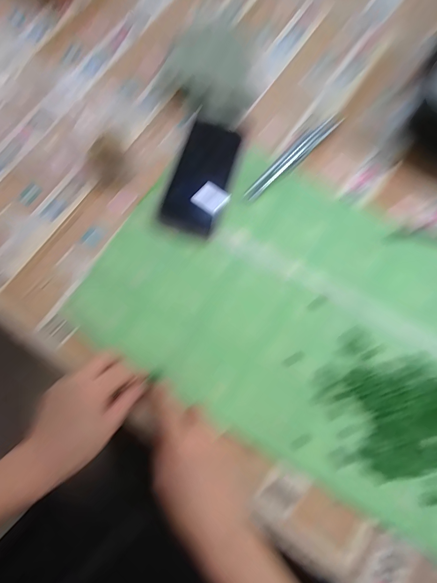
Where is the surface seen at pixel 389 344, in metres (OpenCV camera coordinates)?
(0.187, 0.057, 0.385)

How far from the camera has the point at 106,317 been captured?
0.39 m

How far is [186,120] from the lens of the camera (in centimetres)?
45.2

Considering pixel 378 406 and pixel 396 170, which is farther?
pixel 396 170

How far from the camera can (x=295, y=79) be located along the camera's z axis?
47.9cm

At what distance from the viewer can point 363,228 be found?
421mm

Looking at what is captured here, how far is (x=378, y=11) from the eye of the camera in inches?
19.72

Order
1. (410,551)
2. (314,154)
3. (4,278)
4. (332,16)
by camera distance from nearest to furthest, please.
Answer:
(410,551)
(4,278)
(314,154)
(332,16)

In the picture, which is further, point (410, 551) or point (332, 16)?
point (332, 16)

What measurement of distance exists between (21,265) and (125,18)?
0.38 m

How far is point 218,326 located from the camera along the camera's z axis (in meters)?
0.39

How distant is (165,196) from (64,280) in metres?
0.15

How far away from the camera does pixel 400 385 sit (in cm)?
37.5

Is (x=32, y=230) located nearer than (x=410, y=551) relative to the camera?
No

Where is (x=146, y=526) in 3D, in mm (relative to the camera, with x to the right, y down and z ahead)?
(-81, 265, 398)

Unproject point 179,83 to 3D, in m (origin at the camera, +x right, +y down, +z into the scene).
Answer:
(-0.049, -0.264, 0.448)

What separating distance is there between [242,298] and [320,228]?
0.418ft

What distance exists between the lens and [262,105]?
0.46 m

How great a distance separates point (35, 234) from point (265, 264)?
0.27m

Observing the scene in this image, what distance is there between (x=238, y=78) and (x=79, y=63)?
21.7cm

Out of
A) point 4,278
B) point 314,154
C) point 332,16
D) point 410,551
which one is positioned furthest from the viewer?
point 332,16

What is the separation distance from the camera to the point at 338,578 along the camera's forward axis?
334mm

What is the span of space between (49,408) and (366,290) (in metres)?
0.34
